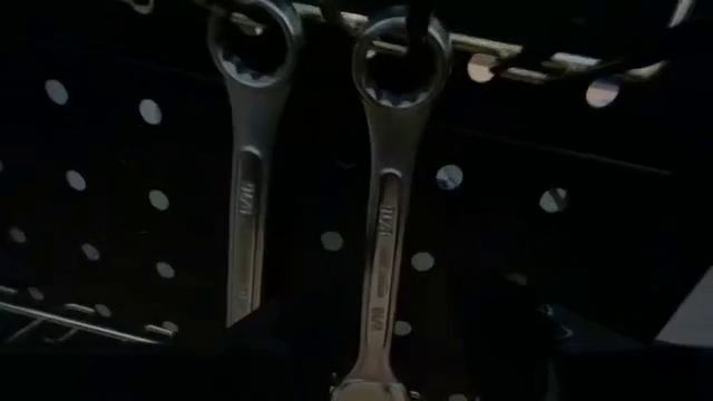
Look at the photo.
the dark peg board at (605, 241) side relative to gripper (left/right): right
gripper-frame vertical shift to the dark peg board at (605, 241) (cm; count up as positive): +0.4
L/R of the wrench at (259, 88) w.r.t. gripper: left
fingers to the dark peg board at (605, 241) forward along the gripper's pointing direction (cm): 0.7
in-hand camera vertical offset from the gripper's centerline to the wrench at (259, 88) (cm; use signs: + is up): +5.1
